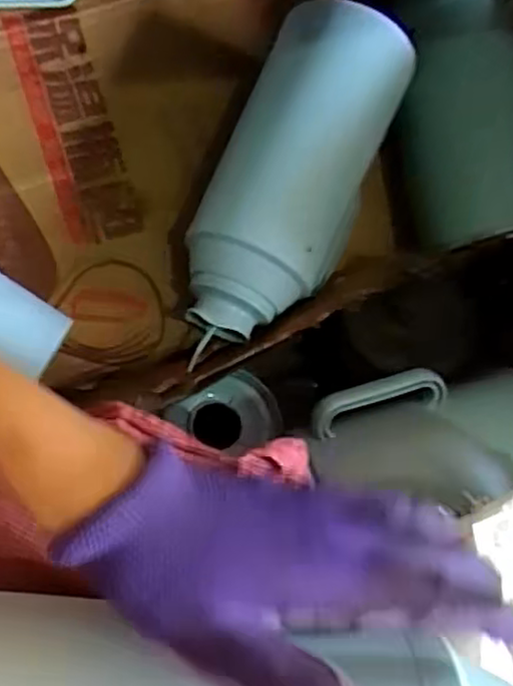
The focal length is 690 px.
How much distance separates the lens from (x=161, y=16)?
0.859 meters

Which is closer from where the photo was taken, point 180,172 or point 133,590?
point 133,590

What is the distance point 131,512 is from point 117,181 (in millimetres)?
669

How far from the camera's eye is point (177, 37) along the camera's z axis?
0.868 m

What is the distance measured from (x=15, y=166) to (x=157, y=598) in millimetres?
704

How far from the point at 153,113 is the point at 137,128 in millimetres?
25

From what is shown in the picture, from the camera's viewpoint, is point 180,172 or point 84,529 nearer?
point 84,529

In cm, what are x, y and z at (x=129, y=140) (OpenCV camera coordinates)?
(-15.9, -23.6, 87.4)

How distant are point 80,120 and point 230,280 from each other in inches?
10.97

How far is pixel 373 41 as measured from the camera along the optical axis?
2.478ft

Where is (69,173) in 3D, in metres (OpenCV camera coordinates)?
(-0.222, -0.192, 0.826)

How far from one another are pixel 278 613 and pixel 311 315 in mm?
566

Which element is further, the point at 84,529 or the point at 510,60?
the point at 510,60

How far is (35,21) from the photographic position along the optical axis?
2.766 ft

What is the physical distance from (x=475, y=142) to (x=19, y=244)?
520 millimetres

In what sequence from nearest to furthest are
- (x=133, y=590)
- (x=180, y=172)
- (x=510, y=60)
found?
(x=133, y=590) → (x=510, y=60) → (x=180, y=172)

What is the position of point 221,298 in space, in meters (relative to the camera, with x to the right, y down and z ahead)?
(-0.041, -0.043, 0.751)

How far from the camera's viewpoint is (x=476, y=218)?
0.872 m

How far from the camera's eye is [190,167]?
89.4 cm

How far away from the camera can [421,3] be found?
0.862 meters

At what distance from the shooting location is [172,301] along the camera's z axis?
0.840m

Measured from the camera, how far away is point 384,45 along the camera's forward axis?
2.496 ft

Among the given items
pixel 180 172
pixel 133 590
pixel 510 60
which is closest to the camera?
pixel 133 590
